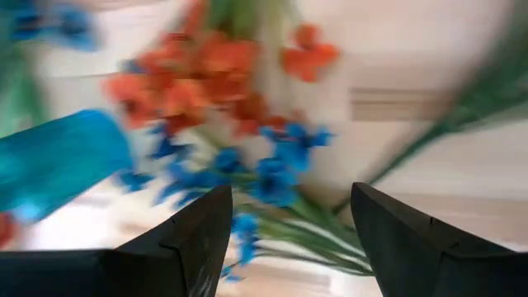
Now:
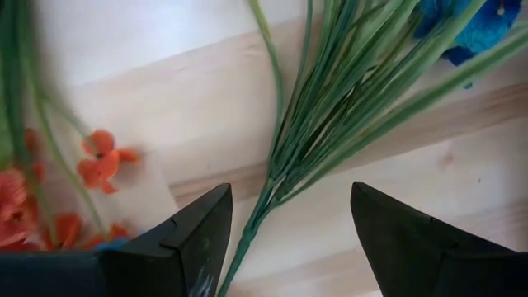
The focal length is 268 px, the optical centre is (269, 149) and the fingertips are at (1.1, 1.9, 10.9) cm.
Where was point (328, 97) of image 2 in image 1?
out of view
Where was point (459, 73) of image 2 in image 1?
out of view
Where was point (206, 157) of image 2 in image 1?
[395, 71]
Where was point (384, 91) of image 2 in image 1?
out of view
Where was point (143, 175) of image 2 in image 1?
[334, 73]
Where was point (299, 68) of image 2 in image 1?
out of view
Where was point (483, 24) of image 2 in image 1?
out of view
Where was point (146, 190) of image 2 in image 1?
[329, 89]
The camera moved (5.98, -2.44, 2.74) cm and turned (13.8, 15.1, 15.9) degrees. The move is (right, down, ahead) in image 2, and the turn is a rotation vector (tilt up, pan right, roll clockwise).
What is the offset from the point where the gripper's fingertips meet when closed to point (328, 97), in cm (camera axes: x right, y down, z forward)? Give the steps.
In image 1: out of view, so can't triangulate
Depth ≈ 14.2 cm
Right of the camera = (x - centre x) · depth / focal length = (328 - 269) · 14.2 / 268 = 3.1 cm
Down from the camera = (y - centre y) · depth / focal length = (97 - 149) · 14.2 / 268 = -2.8 cm
Offset = (right, down, depth) - fingertips = (3.1, -2.8, 14.2) - (1.1, 1.9, 10.9) = (2.0, -4.7, 3.3) cm
Between the fingers? no
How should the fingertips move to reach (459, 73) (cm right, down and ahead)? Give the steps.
In image 1: out of view, so can't triangulate
Depth ≈ 14.7 cm
Right of the camera ≈ 10.6 cm
Down from the camera ≈ -4.2 cm
Offset = (right, down, depth) - fingertips = (10.6, -4.2, 14.7) - (1.1, 1.9, 10.9) = (9.5, -6.1, 3.8) cm
Between the fingers? no
